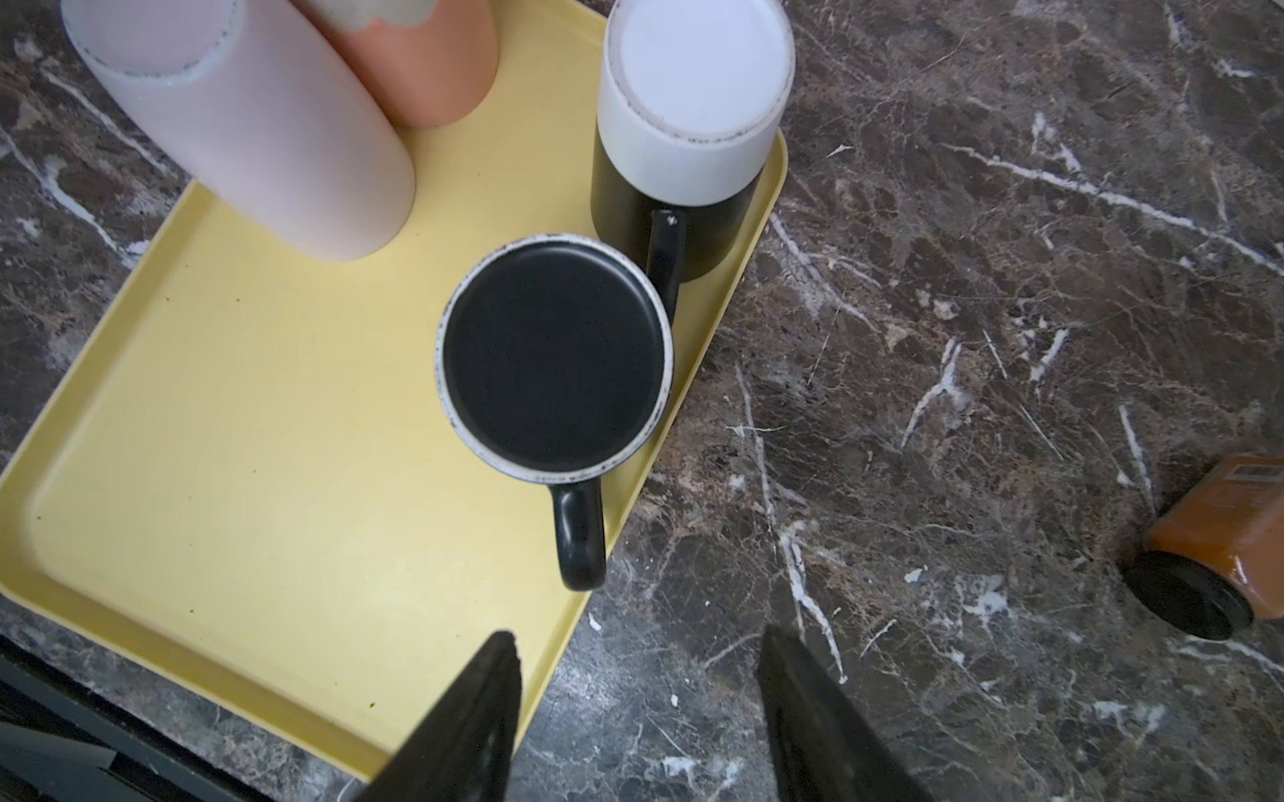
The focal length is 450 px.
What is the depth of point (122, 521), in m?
0.221
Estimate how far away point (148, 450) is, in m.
0.225
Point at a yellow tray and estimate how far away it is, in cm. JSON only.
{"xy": [243, 520], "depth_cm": 22.6}
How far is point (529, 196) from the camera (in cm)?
25.2
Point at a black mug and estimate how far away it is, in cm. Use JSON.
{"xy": [552, 365], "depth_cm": 15.0}
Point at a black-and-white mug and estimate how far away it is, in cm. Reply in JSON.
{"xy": [694, 69], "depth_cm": 15.7}
